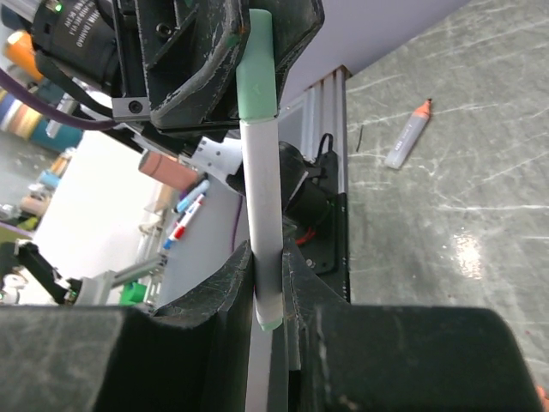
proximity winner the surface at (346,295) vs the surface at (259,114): the surface at (259,114)
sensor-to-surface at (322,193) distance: 0.47 meters
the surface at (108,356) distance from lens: 0.03 meters
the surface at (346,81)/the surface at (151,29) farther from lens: the surface at (346,81)
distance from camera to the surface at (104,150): 2.29 meters
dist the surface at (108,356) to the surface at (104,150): 2.58 meters
